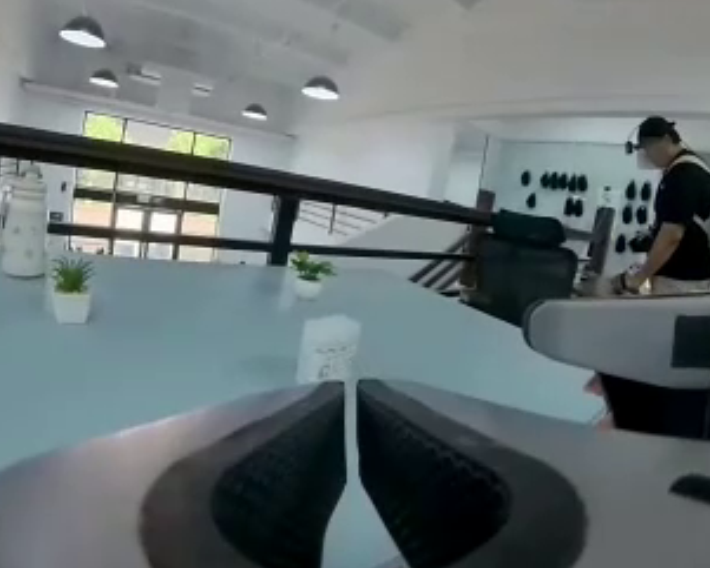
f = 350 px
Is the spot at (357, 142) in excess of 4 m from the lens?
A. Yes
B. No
A. Yes
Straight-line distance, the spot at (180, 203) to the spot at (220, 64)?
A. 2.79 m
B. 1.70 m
A. 2.79 m
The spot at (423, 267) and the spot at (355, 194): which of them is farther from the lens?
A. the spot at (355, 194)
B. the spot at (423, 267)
B. the spot at (423, 267)
